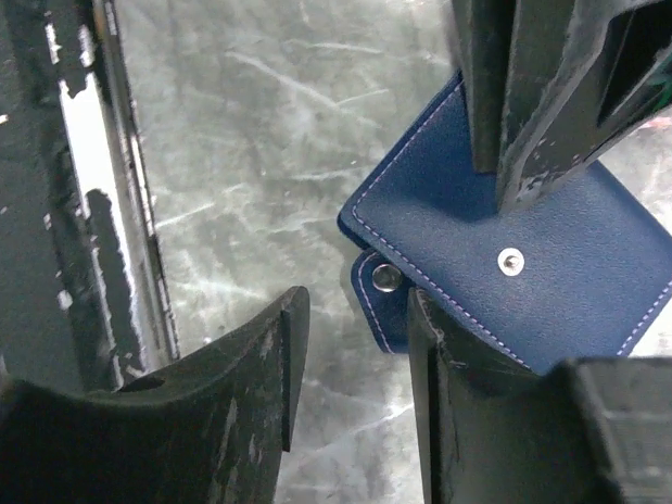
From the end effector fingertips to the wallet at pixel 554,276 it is 6.5 cm.
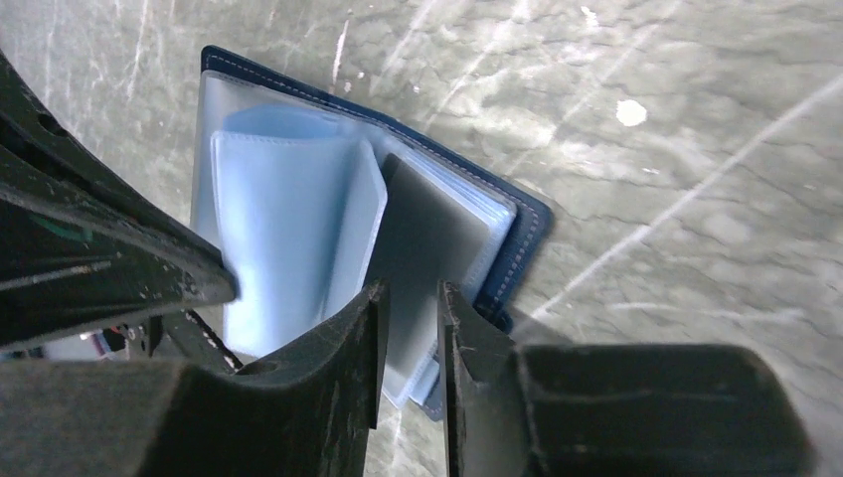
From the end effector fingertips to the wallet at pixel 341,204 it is 5.0 cm.
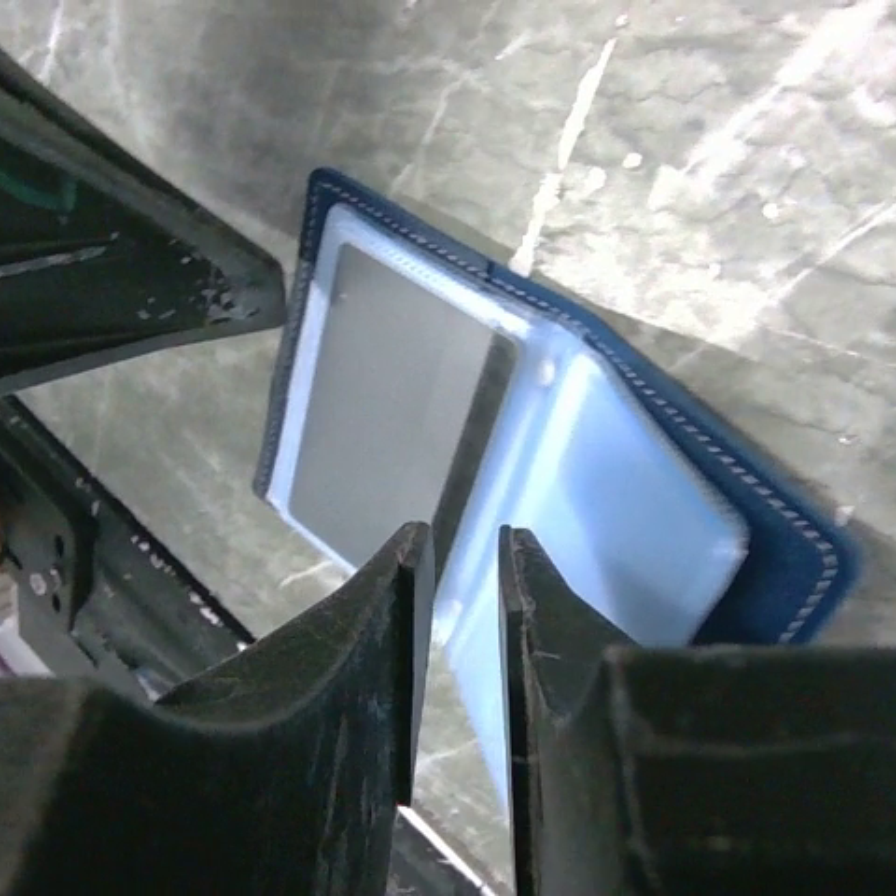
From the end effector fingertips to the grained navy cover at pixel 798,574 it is 6.5 cm.
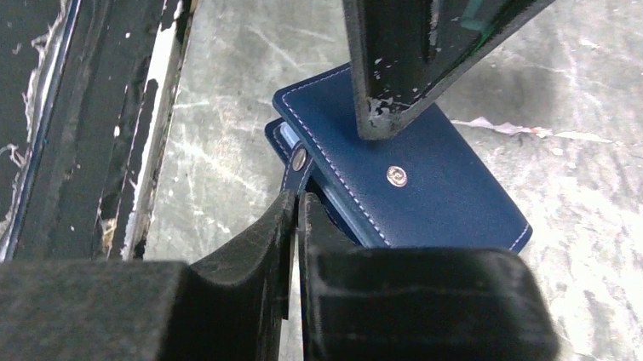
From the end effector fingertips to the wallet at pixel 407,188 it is 4.4 cm.
